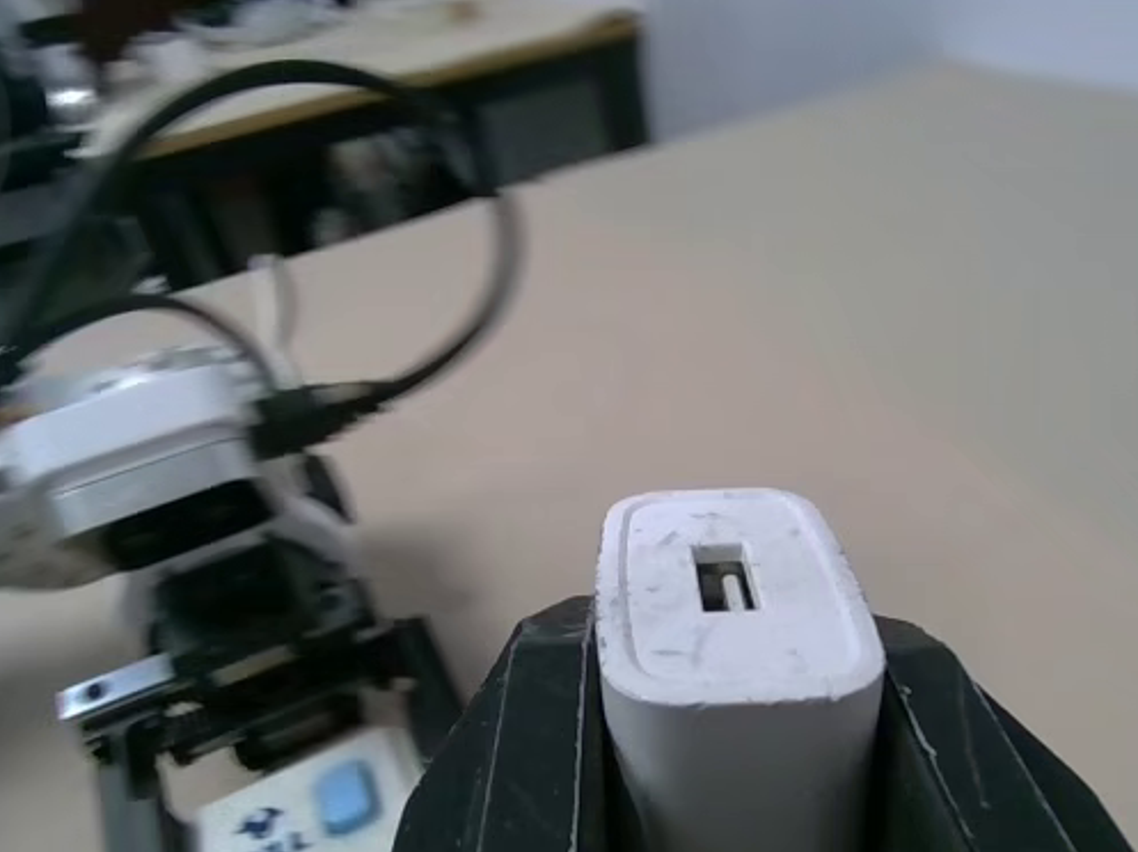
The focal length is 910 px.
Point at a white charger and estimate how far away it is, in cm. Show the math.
Position in the image: (738, 642)
Edges: (626, 775), (864, 775)
Span in pixels = 864 - 626 = 238 px
Actual span ~ 1.8 cm
Distance = focal length * actual span / span in pixels = 910 * 1.8 / 238 = 6.9 cm
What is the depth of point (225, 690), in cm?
22.8
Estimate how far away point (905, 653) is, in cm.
7.7
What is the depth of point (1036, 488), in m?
0.320
